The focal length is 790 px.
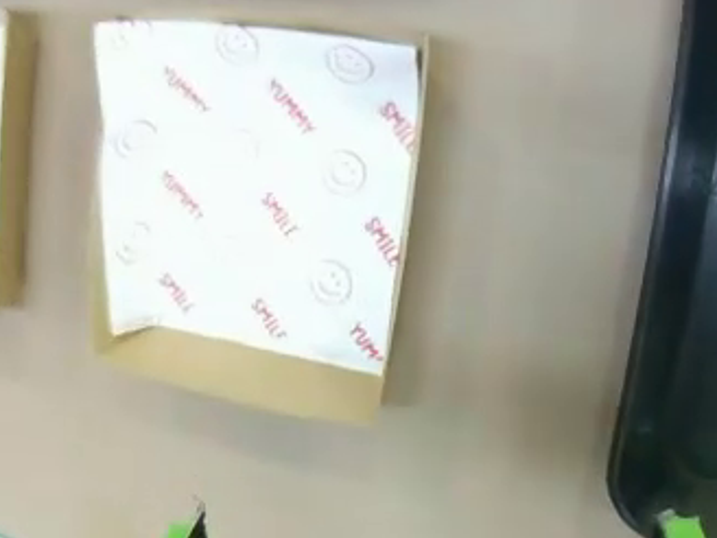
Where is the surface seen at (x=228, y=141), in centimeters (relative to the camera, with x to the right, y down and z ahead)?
(-5.3, -5.2, 31.9)

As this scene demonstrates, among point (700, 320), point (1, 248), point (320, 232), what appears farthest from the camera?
point (1, 248)

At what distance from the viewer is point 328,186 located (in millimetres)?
311

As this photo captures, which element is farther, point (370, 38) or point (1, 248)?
point (1, 248)

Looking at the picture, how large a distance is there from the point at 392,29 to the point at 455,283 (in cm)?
10.0

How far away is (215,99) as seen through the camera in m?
0.314

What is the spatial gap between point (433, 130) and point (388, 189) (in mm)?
29

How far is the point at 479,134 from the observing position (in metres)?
0.288

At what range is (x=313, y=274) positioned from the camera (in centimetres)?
31.9

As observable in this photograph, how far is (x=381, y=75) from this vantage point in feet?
0.946

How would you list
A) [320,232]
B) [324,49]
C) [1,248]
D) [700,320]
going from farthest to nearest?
1. [1,248]
2. [320,232]
3. [324,49]
4. [700,320]

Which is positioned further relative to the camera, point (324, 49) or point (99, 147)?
point (99, 147)

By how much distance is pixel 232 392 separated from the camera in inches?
12.25

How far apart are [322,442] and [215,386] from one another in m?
0.052

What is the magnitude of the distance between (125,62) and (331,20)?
82 mm

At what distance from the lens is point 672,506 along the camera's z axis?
0.264 meters

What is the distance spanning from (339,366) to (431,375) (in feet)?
0.125

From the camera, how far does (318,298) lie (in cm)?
31.9

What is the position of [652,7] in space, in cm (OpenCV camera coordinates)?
(10.3, -9.5, 25.9)

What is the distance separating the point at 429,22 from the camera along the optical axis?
287mm

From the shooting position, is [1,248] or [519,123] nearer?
[519,123]

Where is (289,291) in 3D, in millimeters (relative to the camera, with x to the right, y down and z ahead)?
(-28, 9, 324)

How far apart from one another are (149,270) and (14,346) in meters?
0.103
